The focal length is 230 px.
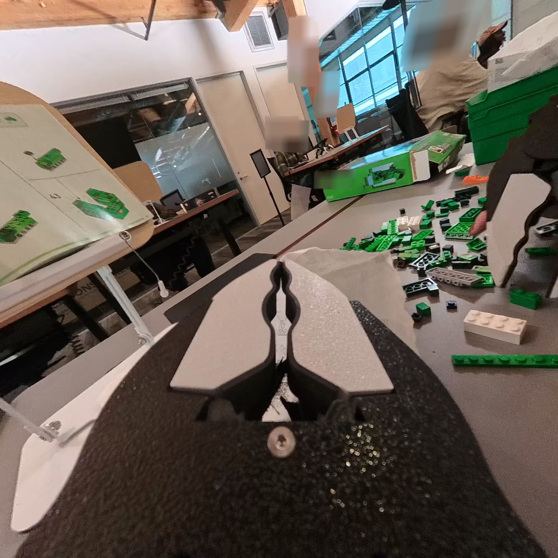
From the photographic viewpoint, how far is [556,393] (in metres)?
0.133

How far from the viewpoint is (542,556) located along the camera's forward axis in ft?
0.129

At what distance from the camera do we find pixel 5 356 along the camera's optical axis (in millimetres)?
1609

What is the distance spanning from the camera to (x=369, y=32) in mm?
4620

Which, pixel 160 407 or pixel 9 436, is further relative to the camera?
pixel 9 436

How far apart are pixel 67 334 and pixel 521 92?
7.786ft

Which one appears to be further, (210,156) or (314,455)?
(210,156)

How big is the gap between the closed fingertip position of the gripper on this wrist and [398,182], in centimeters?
58.8

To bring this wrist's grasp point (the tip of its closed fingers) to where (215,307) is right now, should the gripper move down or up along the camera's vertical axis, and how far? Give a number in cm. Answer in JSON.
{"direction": "down", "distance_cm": 2.0}

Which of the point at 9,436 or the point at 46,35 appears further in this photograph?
the point at 46,35

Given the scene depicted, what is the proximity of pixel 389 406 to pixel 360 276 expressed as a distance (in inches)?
4.42

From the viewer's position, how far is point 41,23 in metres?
2.524

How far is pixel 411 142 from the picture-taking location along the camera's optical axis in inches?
24.93

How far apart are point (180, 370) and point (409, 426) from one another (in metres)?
0.062

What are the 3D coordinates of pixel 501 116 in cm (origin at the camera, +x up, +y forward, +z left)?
(30.5, 44.0, -41.8)

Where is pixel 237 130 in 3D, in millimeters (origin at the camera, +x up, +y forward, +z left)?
(2580, 4078, 721)

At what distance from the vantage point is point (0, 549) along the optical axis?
0.600 ft

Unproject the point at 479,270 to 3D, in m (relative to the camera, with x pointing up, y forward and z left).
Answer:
(0.008, 0.228, -0.195)

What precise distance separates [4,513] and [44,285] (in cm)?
20.7

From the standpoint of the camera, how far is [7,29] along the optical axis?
7.928 ft

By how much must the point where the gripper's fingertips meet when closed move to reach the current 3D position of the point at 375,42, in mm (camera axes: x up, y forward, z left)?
(4736, 4554, -1933)

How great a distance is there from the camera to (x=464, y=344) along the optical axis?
0.179m

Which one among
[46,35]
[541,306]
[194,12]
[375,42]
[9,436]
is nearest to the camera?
[541,306]

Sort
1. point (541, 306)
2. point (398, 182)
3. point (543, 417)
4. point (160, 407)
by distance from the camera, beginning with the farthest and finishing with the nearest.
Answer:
point (398, 182) > point (541, 306) > point (543, 417) > point (160, 407)

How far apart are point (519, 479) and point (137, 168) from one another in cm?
175.5

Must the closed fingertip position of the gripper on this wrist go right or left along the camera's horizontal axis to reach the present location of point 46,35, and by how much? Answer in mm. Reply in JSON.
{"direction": "left", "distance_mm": 2563}

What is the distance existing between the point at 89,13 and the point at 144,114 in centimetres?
100.4
